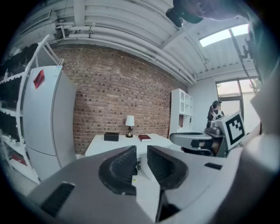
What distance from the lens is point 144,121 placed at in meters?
1.403

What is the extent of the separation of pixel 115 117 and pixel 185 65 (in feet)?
8.797

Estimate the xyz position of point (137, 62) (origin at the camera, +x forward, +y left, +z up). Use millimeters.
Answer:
(1342, 80, 1186)

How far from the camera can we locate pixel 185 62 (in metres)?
1.634

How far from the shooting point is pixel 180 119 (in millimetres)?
1975

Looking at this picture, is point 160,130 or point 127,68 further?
point 160,130

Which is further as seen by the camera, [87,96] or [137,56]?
[137,56]

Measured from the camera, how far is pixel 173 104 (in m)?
1.691

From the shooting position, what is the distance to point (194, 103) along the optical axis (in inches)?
85.99

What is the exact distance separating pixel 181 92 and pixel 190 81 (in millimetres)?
1120

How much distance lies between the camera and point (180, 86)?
215.4 cm

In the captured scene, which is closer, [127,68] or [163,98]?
[127,68]

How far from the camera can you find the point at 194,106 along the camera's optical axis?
7.121 ft

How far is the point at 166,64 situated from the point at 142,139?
1.951 m

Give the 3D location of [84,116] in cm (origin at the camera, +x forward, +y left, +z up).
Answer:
(88.1, 93.2, -6.0)

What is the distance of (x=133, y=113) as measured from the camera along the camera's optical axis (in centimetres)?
129.4

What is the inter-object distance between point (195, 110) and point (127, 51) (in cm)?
288.3
